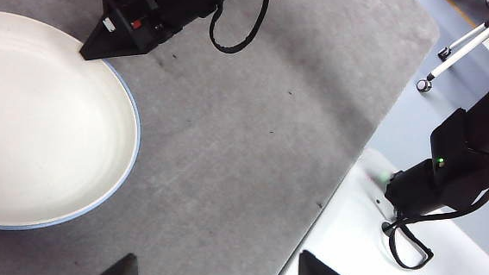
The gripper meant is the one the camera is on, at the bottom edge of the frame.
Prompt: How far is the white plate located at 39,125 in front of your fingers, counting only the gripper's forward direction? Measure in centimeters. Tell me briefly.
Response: 22.2 centimeters in the pointing direction.

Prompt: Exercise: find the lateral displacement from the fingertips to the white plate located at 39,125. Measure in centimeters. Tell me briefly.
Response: From here, 15.5 centimeters to the left.

